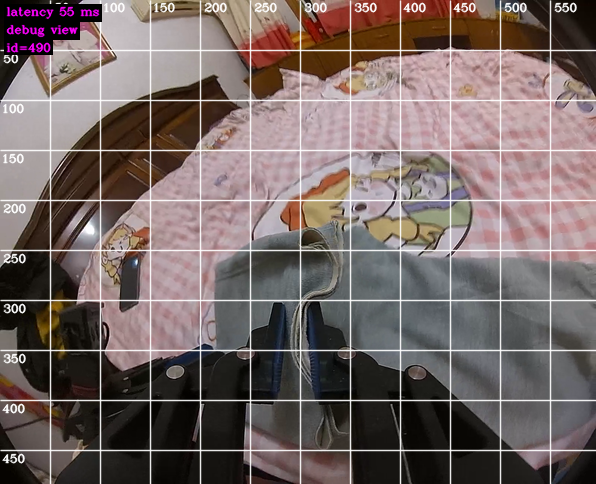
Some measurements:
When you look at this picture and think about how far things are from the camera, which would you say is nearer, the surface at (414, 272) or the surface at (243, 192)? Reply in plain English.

I'd say the surface at (414, 272).

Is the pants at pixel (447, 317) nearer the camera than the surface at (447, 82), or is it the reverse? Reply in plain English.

The pants at pixel (447, 317) is closest.

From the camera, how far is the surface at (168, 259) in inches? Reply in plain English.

The camera is 18.6 in from the surface at (168, 259).

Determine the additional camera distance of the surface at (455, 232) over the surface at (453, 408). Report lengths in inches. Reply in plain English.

Approximately 6.4 in.

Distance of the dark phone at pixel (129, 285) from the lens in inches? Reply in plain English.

Roughly 18.9 in.

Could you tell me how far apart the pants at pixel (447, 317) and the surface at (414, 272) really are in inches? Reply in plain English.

Roughly 2.0 in.

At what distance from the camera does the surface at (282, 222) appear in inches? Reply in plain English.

Somewhere near 13.8 in.

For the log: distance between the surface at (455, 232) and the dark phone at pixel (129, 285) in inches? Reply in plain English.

My estimate is 26.9 in.

